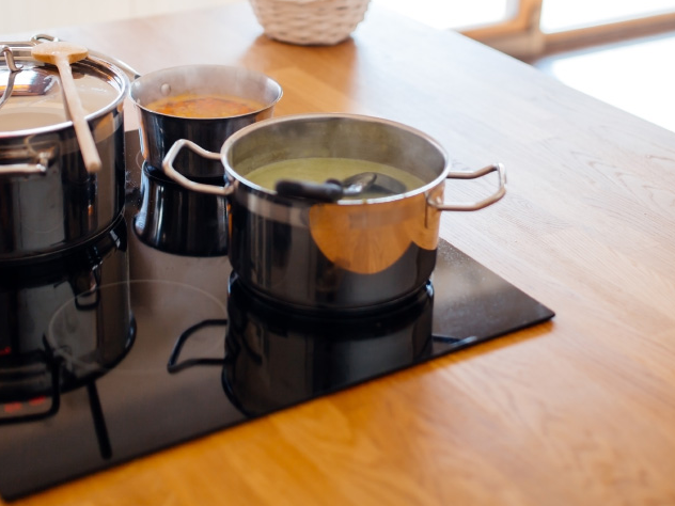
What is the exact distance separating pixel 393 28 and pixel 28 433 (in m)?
1.22

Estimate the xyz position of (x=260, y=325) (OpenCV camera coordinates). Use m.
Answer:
(-0.06, 0.06, 0.82)

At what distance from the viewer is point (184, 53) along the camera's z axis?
5.06 ft

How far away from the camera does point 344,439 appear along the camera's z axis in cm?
70

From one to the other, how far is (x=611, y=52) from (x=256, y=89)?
10.6ft

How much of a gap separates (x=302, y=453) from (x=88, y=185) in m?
0.35

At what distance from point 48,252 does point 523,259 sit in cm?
45

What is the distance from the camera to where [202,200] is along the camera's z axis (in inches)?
41.2

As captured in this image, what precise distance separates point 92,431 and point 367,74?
93 cm

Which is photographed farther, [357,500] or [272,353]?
[272,353]

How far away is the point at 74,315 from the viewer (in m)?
0.83

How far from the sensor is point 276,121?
90 centimetres

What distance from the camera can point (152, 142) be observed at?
42.3 inches

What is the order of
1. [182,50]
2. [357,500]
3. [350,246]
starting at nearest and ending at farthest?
[357,500]
[350,246]
[182,50]

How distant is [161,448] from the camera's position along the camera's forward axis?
68cm

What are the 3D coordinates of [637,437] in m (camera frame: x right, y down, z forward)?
(0.22, 0.13, 0.72)

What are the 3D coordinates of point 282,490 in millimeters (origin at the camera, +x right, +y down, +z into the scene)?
(-37, 158, 655)

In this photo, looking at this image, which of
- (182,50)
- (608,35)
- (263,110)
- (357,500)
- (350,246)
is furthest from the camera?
(608,35)

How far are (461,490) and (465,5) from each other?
3.47 meters

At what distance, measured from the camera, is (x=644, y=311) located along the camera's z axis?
2.89 ft

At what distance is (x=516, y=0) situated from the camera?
3.85 meters

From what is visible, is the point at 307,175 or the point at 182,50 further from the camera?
the point at 182,50
